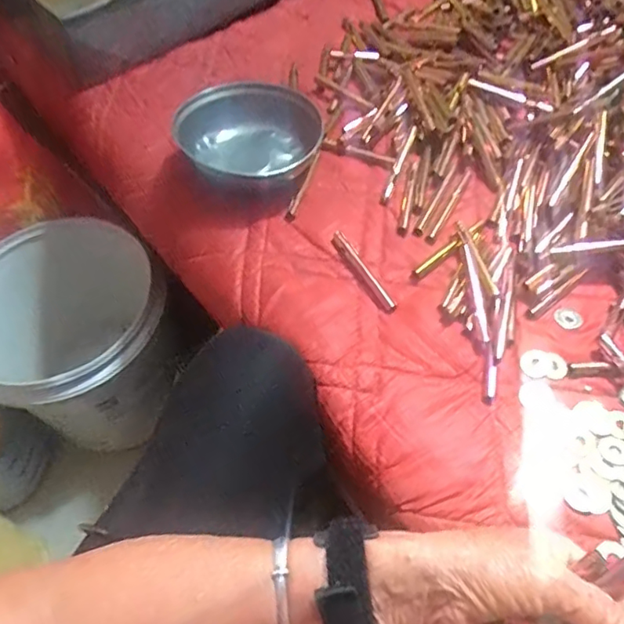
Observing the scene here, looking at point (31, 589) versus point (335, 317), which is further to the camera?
point (335, 317)

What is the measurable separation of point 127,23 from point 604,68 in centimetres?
53.7

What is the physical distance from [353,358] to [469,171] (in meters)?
0.238

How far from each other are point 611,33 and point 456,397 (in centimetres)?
43.1

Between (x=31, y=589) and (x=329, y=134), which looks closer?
(x=31, y=589)

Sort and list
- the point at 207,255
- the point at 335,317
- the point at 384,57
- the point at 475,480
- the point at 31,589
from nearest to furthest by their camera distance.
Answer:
the point at 31,589 < the point at 475,480 < the point at 335,317 < the point at 207,255 < the point at 384,57

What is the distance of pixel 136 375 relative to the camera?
2.269 ft

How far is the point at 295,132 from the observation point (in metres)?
0.573

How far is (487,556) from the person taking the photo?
0.278m

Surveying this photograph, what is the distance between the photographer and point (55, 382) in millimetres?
670

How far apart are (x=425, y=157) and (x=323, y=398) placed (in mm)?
274

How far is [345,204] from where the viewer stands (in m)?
0.521

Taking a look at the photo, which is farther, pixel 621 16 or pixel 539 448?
pixel 621 16

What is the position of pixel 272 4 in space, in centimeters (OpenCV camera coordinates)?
(-5.1, -39.3, 70.1)

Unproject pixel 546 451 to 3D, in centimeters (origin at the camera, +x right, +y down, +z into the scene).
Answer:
(16.4, 9.8, 38.5)

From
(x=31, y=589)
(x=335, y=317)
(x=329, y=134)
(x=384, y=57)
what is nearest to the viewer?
(x=31, y=589)

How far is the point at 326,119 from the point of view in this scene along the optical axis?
58.3 cm

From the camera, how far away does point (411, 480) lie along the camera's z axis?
0.381m

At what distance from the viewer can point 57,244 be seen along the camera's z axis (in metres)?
0.792

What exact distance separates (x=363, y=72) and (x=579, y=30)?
230 millimetres

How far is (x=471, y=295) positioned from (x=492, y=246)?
2.70 inches

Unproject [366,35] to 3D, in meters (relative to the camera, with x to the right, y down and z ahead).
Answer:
(0.066, -0.335, 0.666)

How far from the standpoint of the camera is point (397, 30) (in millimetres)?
670
